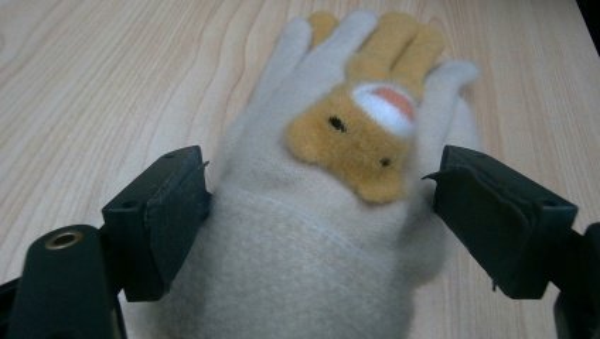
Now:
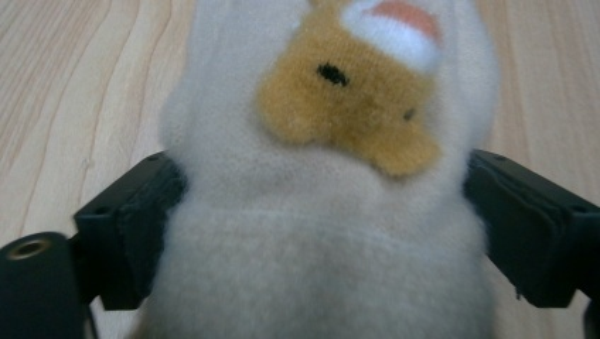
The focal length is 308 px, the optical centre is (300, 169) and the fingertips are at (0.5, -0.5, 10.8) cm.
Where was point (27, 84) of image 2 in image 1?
[130, 110]
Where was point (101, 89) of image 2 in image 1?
[189, 121]
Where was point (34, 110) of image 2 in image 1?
[136, 132]
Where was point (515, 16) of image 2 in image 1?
[502, 104]
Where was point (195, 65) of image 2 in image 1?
[257, 102]
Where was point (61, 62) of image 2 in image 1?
[157, 97]
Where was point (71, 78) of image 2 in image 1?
[165, 110]
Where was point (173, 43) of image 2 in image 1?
[244, 91]
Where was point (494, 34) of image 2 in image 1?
[487, 115]
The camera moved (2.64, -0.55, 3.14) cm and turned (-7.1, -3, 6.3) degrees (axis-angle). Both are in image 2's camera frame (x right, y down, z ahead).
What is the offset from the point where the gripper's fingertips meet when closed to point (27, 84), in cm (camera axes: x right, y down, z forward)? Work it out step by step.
Same point in image 1: (130, 110)
Lens distortion: small
Without the rotation = (130, 110) rotated by (7.1, 3, -6.3) degrees = (139, 90)
Parallax in x = 139 − 27 = 112 px
Pixels from centre = 139 − 300 = -161 px
Depth = (focal length × move right − pixels from centre × move ahead) / parallax = (308 × 2.64 − (-161) × 3.14) / 112 = (813.12 − (-505.54)) / 112 = 1318.66 / 112 = 11.8 cm
Right of the camera = (x − centre x) × depth / focal length = (27 − 300) × 11.8 / 308 = -10.5 cm
Down from the camera = (y − centre y) × depth / focal length = (84 − 169) × 11.8 / 308 = -3.3 cm
From the fingertips = (right, down, depth) − fingertips = (-10.5, -3.3, 11.8) − (0.5, -0.5, 10.8) = (-11.0, -2.8, 1.0) cm
Is that point where the fingertips would close? no
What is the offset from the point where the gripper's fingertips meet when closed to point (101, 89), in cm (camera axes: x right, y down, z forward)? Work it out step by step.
Same point in image 1: (189, 121)
Lens distortion: small
Without the rotation = (189, 121) rotated by (7.1, 3, -6.3) degrees = (198, 94)
Parallax in x = 198 − 101 = 97 px
Pixels from centre = 198 − 300 = -102 px
Depth = (focal length × move right − pixels from centre × move ahead) / parallax = (308 × 2.64 − (-102) × 3.14) / 97 = (813.12 − (-320.28)) / 97 = 1133.4 / 97 = 11.7 cm
Right of the camera = (x − centre x) × depth / focal length = (101 − 300) × 11.7 / 308 = -7.6 cm
Down from the camera = (y − centre y) × depth / focal length = (89 − 169) × 11.7 / 308 = -3.0 cm
From the fingertips = (right, down, depth) − fingertips = (-7.6, -3.0, 11.7) − (0.5, -0.5, 10.8) = (-8.1, -2.5, 0.9) cm
Is that point where the fingertips would close? no
